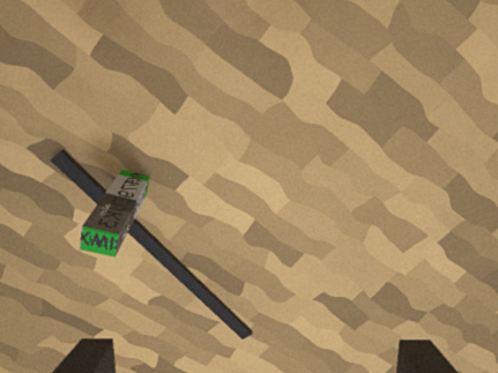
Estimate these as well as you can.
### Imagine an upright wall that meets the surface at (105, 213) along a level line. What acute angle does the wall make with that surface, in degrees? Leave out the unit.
0

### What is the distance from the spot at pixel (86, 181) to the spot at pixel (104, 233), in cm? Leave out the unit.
8

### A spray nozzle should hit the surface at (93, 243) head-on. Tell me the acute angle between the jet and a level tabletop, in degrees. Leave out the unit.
90

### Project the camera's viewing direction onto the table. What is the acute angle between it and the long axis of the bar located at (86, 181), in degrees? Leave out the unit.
38

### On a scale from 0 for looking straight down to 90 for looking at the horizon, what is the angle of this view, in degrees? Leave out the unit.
28

